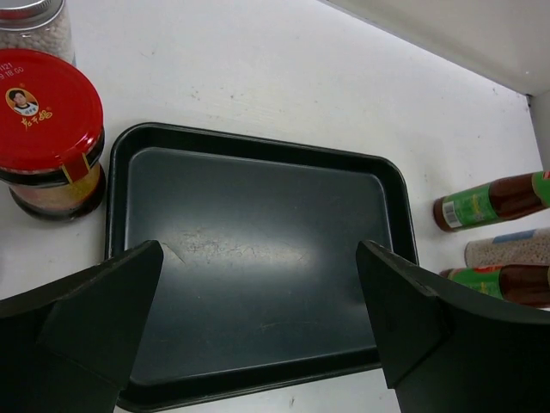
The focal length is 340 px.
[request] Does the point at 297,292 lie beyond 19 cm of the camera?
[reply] Yes.
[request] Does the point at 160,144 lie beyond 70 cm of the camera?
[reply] No.
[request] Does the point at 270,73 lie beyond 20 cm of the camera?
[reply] Yes.
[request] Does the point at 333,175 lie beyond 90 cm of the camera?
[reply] No.
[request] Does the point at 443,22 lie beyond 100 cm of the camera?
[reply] No.
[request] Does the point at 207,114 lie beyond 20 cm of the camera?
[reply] Yes.
